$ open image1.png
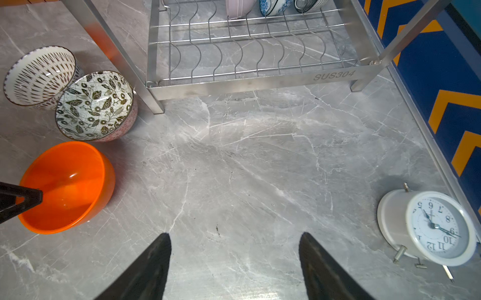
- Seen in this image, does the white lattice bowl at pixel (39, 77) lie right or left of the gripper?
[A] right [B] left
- [B] left
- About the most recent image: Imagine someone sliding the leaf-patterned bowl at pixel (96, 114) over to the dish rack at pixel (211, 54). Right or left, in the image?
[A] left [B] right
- [B] right
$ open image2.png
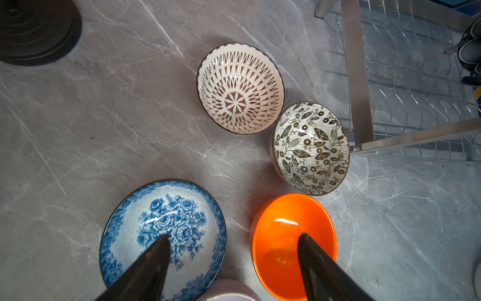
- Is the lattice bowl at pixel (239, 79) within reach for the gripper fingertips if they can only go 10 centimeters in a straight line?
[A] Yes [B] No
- [B] No
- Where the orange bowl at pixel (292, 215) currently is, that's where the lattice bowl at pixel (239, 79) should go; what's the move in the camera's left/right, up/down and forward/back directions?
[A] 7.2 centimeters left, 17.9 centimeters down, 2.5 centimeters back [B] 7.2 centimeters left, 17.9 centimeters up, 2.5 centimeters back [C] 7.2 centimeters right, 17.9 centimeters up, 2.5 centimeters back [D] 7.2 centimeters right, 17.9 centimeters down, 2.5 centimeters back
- [D] 7.2 centimeters right, 17.9 centimeters down, 2.5 centimeters back
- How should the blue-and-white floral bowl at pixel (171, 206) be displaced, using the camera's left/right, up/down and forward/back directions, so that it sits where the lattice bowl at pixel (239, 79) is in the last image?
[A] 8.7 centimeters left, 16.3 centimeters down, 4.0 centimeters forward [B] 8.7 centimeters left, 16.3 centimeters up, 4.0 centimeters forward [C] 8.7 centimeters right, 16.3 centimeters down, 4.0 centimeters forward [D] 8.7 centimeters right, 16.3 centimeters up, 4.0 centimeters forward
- [D] 8.7 centimeters right, 16.3 centimeters up, 4.0 centimeters forward
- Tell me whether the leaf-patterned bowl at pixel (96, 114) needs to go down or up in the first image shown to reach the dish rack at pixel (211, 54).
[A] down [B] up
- [B] up
